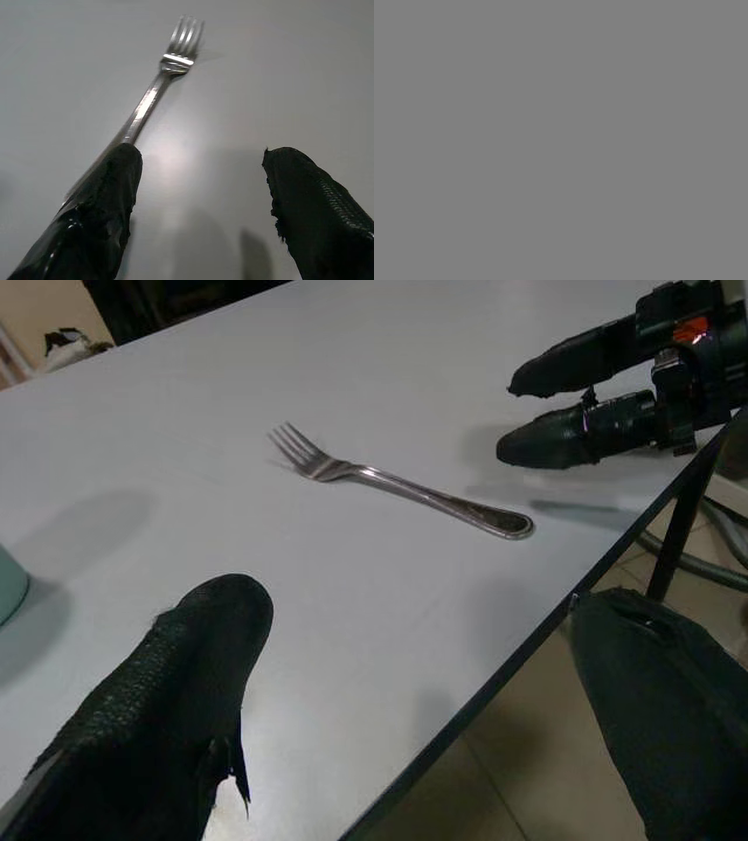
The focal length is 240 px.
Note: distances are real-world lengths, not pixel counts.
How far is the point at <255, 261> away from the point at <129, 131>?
roughly 9.8 centimetres
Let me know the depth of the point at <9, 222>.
About 10.7 centimetres from the camera.
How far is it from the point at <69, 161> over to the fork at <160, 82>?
Estimated: 8.3 centimetres.
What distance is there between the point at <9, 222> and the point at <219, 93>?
Close to 14.3 centimetres.
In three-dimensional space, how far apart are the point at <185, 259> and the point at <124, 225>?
Roughly 5.0 centimetres in a straight line.
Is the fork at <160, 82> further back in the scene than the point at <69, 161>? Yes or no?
Yes.
